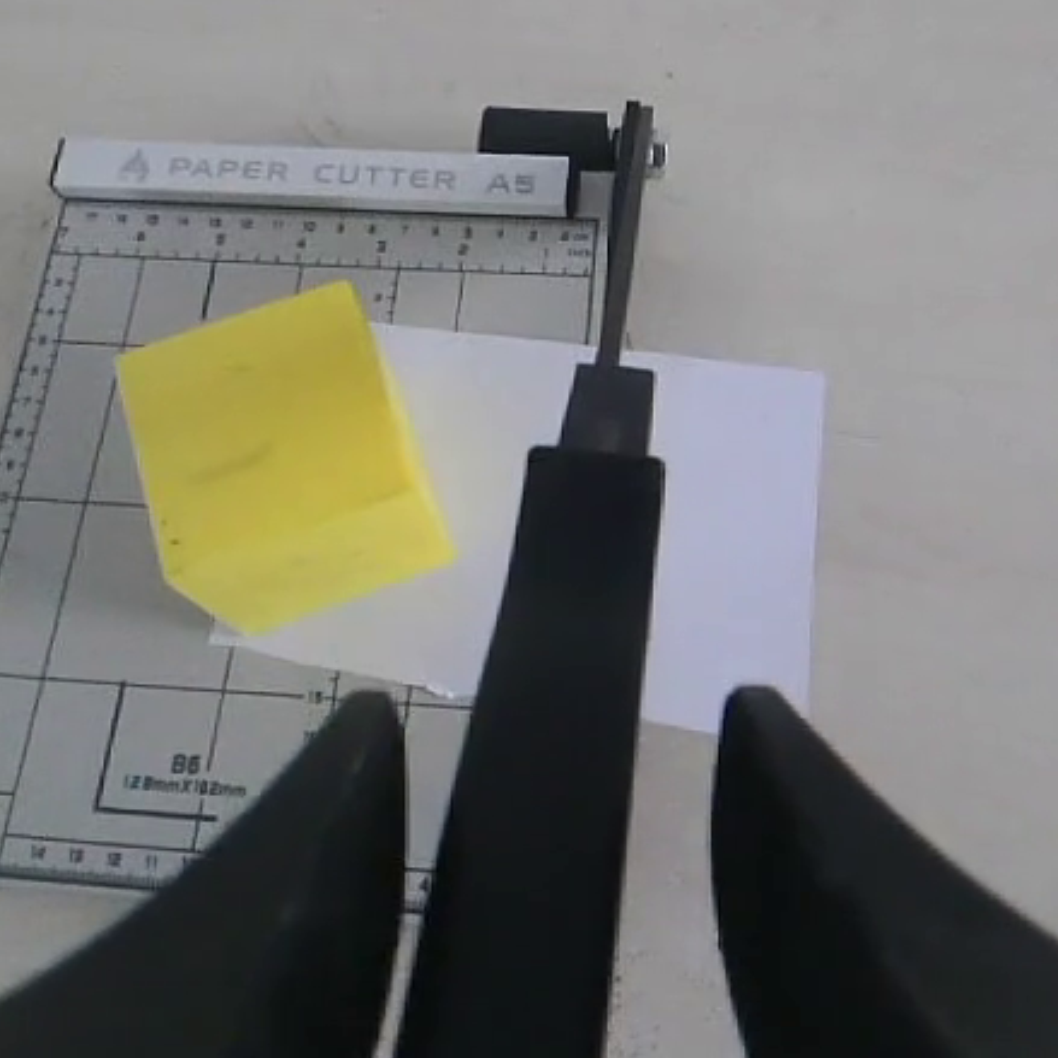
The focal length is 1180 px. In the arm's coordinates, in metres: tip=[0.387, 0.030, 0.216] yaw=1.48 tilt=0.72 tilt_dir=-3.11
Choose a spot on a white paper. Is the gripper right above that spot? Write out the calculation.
White paper: at (726, 533)
Spot straight below the gripper: (631, 858)
Offset right in the picture ≈ 0.028 m
Offset up in the picture ≈ 0.085 m
Picture right, in the arm's axes = (cos(yaw), sin(yaw)) = (cos(1.48), sin(1.48)) = (0.091, 0.996)
Picture up, in the arm's axes = (-sin(yaw), cos(yaw)) = (-0.996, 0.091)
Move = offset right * picture right + offset up * picture up = 0.028 * (0.091, 0.996) + 0.085 * (-0.996, 0.091) = (-0.082, 0.036) m
Goal = tip + move = (0.387, 0.030) + (-0.082, 0.036) = (0.305, 0.066) m
Length of the move = sqrt((-0.082)^2 + 0.036^2) = 0.090 m
Lined up (within 0.02 m)? 0.090 >= 0.02, so no
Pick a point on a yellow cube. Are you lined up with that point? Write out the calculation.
Yellow cube: at (283, 456)
Spot straight below the gripper: (631, 858)
Offset right in the picture ≈ -0.078 m
Offset up in the picture ≈ 0.084 m
Picture right, in the arm's axes = (cos(yaw), sin(yaw)) = (cos(1.48), sin(1.48)) = (0.091, 0.996)
Picture up, in the arm's axes = (-sin(yaw), cos(yaw)) = (-0.996, 0.091)
Move = offset right * picture right + offset up * picture up = -0.078 * (0.091, 0.996) + 0.084 * (-0.996, 0.091) = (-0.091, -0.070) m
Goal = tip + move = (0.387, 0.030) + (-0.091, -0.070) = (0.296, -0.040) m
Length of the move = sqrt((-0.091)^2 + (-0.070)^2) = 0.115 m
Lined up (within 0.02 m)? 0.115 >= 0.02, so no
